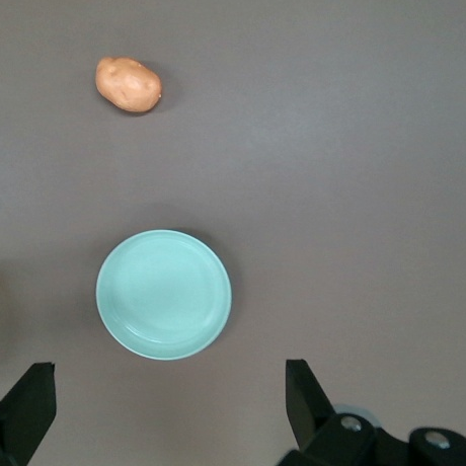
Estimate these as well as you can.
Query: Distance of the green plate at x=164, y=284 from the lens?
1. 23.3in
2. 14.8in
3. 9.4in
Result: 1
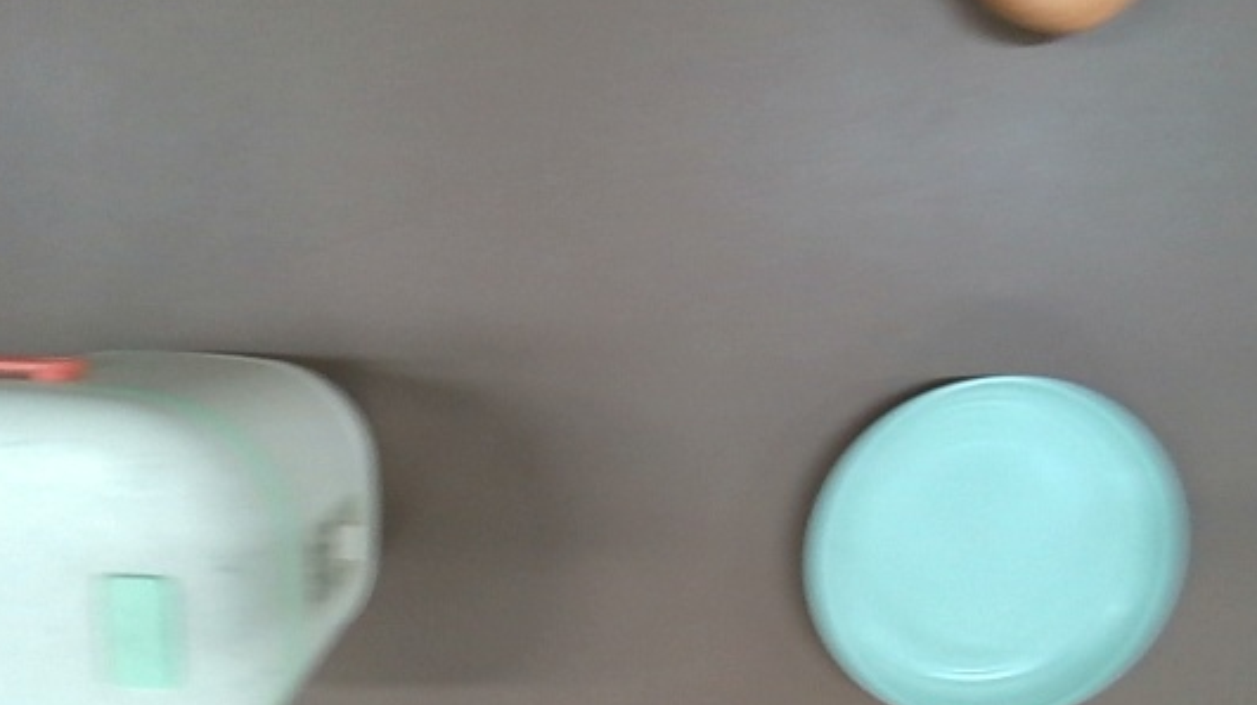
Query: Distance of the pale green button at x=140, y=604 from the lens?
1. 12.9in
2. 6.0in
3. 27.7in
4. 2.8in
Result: 1
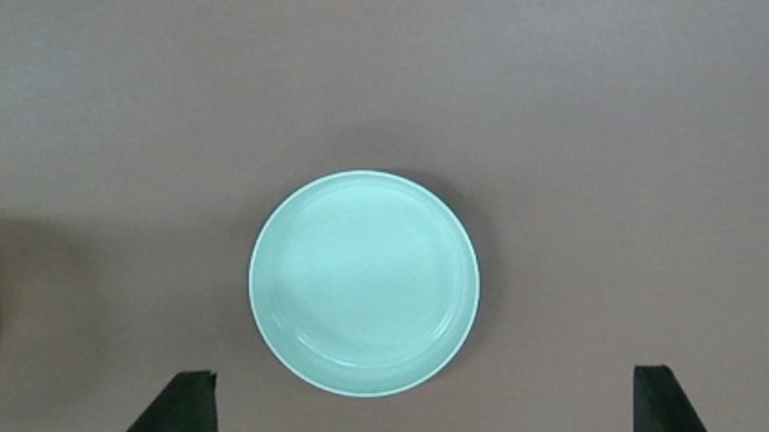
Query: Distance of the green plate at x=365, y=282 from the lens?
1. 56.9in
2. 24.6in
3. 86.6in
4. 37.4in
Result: 2
